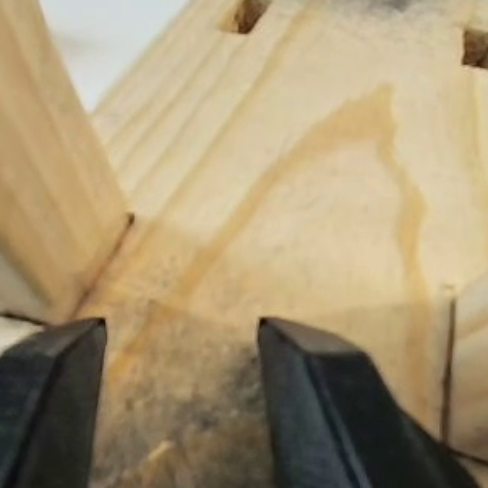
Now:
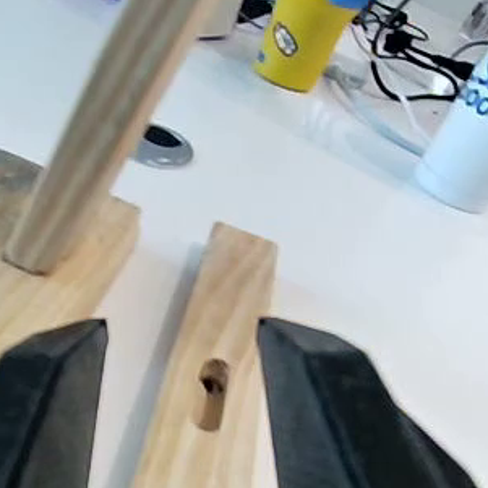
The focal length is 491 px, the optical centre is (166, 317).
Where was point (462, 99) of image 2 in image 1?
out of view
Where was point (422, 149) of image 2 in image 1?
out of view
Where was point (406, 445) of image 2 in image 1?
on the gripper
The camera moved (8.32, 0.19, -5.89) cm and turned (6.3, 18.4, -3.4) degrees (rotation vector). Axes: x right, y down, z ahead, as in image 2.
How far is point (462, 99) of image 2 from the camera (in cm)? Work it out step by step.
Same point in image 1: out of view, so can't triangulate
Depth by eye ≈ 37.2 cm
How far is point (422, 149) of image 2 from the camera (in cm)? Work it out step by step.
Same point in image 1: out of view, so can't triangulate
Depth by eye ≈ 46.1 cm
